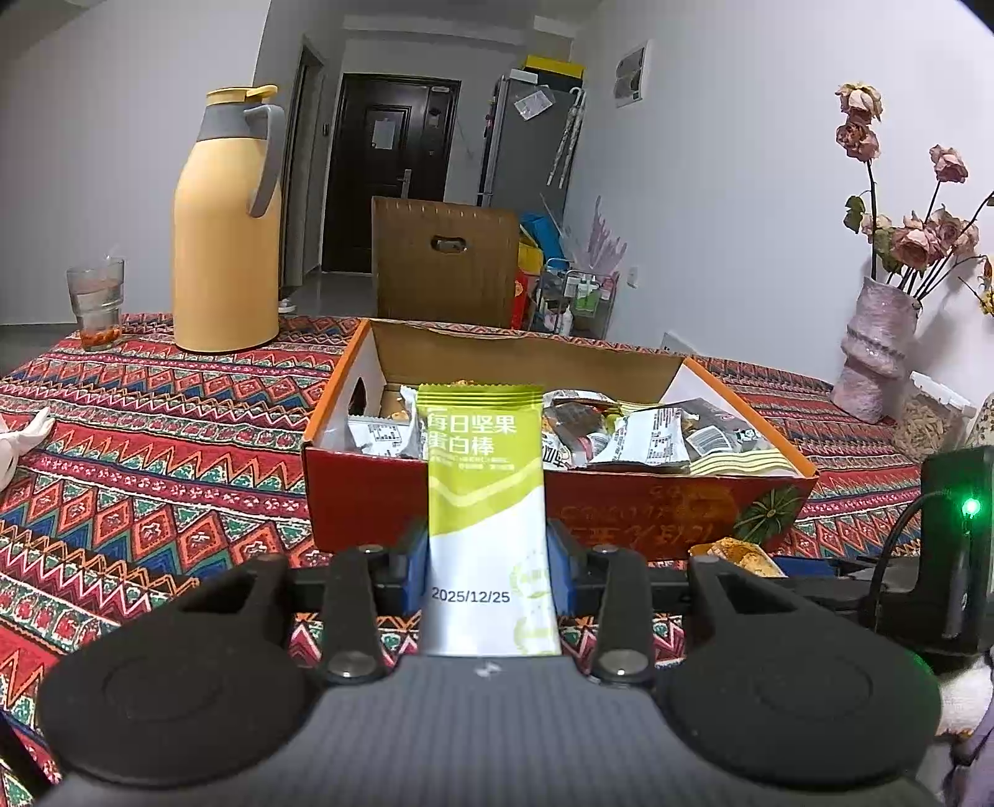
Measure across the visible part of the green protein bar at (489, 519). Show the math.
Actual size ~ 3.8 cm
Edge pixels: (427, 520), (545, 519)
Apparent size = sqrt((545 - 427)**2 + (520 - 519)**2) = 118 px
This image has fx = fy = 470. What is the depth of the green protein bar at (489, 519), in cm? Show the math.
Depth = focal length * actual size / apparent size = 470 * 3.8 / 118 = 15.1 cm
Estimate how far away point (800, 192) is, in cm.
89.6
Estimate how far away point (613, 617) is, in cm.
7.3
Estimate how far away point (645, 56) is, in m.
1.635
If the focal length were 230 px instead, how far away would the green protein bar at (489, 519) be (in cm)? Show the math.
Depth = focal length * actual size / apparent size = 230 * 3.8 / 118 = 7.4 cm
